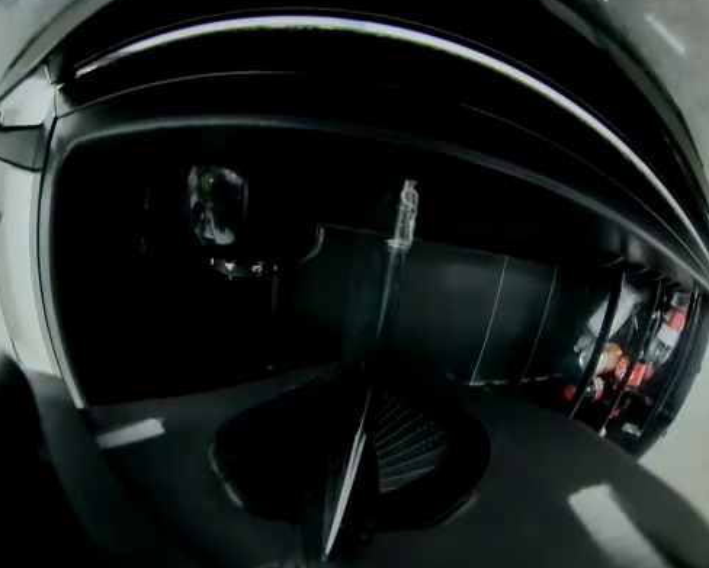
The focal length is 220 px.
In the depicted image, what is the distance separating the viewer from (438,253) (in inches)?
14.35

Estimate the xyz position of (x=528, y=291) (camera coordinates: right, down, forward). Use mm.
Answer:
(357, 22, 380)

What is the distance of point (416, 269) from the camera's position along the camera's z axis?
371mm

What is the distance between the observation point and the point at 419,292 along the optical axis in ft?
1.24

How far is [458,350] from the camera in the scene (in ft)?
1.32

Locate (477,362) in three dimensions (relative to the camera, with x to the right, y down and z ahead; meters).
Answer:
(0.252, 0.167, 0.409)

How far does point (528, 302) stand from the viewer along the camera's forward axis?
0.39 meters

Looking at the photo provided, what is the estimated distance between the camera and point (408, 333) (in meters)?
0.40

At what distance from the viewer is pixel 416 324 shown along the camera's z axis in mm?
391

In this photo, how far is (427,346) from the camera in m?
0.40

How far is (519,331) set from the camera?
39.8 cm

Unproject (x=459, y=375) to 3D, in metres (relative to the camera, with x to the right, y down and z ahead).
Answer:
(0.216, 0.194, 0.415)
